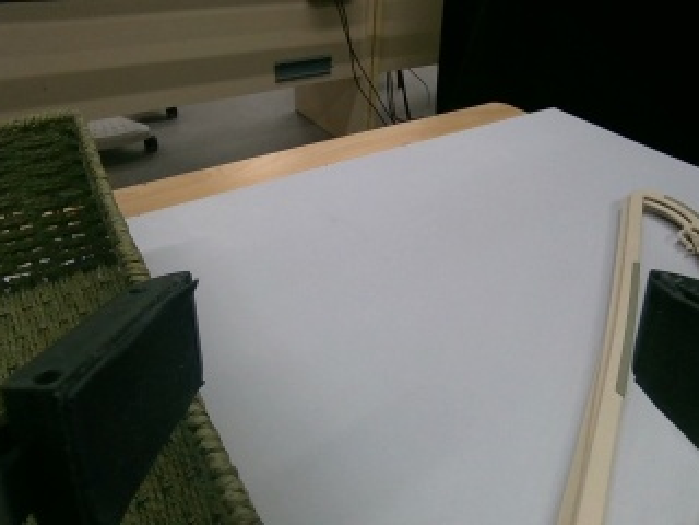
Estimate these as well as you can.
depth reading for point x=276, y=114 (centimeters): 221.6
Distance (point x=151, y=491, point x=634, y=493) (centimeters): 24.8
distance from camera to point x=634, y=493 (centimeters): 24.2
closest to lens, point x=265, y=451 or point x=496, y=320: point x=265, y=451
